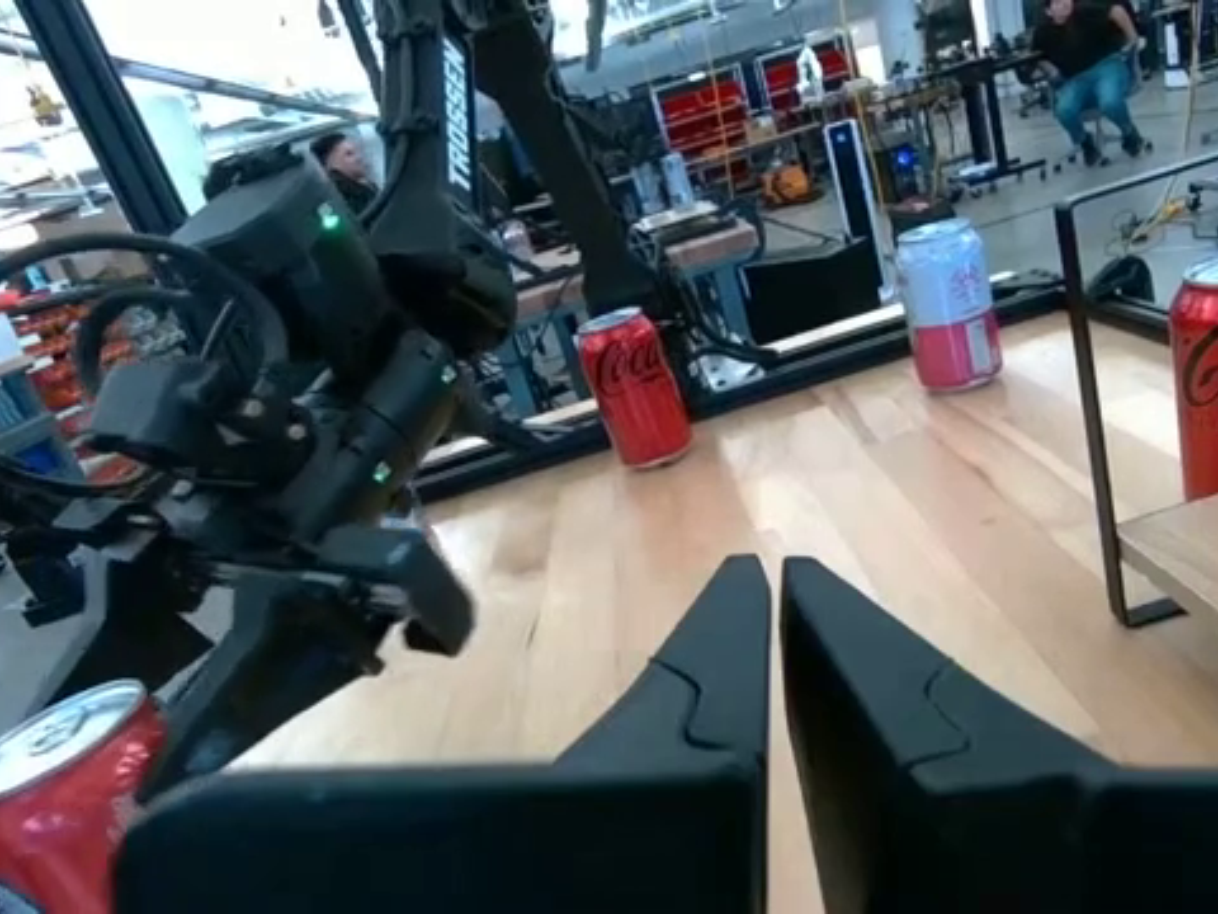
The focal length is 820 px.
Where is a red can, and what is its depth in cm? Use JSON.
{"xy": [625, 364], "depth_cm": 63.2}
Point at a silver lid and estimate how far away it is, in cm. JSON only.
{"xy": [62, 735], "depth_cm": 25.6}
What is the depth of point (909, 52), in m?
4.38
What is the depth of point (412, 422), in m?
0.34
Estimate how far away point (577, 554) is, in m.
0.56
